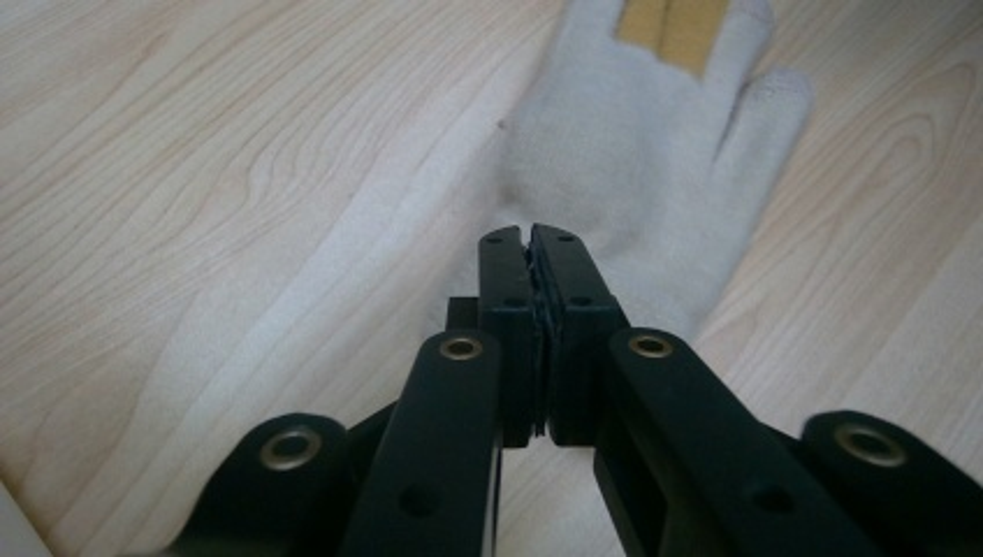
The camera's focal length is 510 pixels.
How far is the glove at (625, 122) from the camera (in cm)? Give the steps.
True size: about 9.7 cm
Endpoints: (539, 76), (766, 197)
Apparent size = sqrt((766 - 539)^2 + (197 - 76)^2) = 257 px
Depth = focal length * true size / apparent size = 510 * 9.7 / 257 = 19.2 cm
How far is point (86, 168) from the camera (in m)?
0.177
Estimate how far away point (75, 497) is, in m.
0.145
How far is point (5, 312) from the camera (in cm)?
16.0
